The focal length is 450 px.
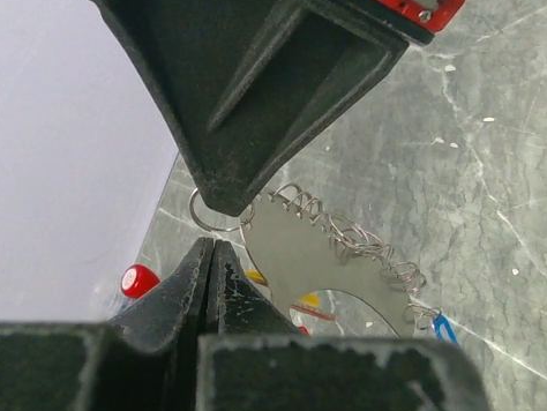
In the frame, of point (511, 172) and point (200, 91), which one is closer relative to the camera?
point (200, 91)

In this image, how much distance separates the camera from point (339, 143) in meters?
0.47

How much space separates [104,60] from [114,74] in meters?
0.02

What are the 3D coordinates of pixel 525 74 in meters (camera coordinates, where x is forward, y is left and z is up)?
(0.370, -0.198, 0.104)

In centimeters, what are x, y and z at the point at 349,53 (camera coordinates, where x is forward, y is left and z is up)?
(10.9, -1.8, 3.6)

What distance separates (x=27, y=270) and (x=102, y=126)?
0.21m

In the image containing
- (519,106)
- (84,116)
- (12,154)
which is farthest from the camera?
(84,116)

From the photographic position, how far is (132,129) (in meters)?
0.63

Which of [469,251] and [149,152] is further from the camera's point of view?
[149,152]

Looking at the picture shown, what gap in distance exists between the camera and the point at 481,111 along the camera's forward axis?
380 mm

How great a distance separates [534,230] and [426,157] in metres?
0.11

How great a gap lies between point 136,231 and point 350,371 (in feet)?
2.10

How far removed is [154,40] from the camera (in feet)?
0.35

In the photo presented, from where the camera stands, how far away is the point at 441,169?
0.38 m

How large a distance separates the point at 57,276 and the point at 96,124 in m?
0.21

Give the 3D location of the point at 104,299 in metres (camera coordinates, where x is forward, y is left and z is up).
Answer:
(0.519, 0.200, -0.111)

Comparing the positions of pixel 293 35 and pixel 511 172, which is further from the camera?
pixel 511 172

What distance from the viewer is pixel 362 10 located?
8.7 cm

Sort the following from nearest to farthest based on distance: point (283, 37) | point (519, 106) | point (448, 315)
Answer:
point (283, 37)
point (448, 315)
point (519, 106)

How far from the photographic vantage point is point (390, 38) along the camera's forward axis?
0.09 m

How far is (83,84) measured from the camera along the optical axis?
577mm

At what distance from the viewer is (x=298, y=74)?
11.6 cm
